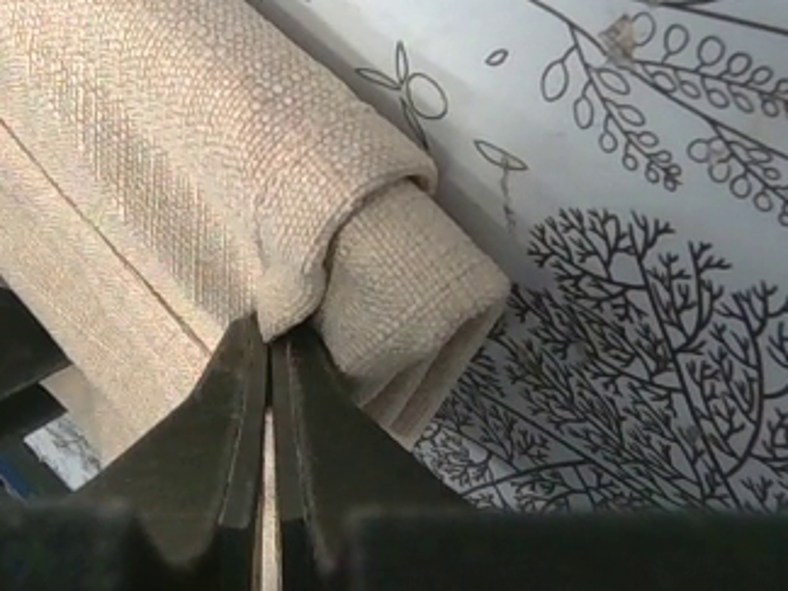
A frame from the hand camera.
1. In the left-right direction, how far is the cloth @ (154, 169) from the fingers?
Should be 0.016 metres left.
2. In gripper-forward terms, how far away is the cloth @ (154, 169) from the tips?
Approximately 0.006 metres.
